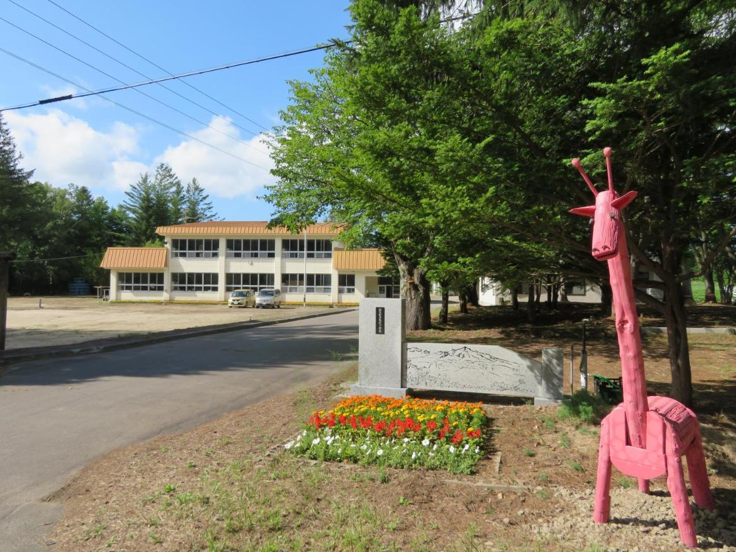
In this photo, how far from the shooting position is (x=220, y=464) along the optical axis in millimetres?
5069

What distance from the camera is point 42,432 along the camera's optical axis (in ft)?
21.2

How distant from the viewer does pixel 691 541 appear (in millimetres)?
3310

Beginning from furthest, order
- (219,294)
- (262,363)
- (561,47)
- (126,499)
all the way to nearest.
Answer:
(219,294) → (262,363) → (561,47) → (126,499)

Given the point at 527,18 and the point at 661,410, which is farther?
the point at 527,18

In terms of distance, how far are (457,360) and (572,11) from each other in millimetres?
4636

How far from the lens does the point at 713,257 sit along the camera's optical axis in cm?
574

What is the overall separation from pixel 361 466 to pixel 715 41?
5.45 meters

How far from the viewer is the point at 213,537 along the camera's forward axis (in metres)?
3.59

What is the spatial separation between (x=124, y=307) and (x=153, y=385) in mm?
33997

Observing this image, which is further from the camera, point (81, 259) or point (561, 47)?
point (81, 259)

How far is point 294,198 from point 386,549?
546 inches

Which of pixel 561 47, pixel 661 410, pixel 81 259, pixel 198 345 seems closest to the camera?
pixel 661 410

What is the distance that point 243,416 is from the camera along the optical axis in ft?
23.3

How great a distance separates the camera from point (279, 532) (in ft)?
12.0

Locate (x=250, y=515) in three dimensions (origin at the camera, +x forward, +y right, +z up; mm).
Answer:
(3852, -874, -1785)

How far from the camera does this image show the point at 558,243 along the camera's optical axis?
6077mm

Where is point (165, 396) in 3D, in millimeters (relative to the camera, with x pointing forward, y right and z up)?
(8523, -3344, -1997)

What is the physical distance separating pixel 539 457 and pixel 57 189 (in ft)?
279

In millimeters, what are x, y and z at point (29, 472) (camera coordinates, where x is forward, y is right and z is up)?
(5086, -3341, -1933)

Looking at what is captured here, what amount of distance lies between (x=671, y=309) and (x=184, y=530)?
5.57 m

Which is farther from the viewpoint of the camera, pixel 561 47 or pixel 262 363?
pixel 262 363

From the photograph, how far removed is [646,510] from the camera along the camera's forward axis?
398cm
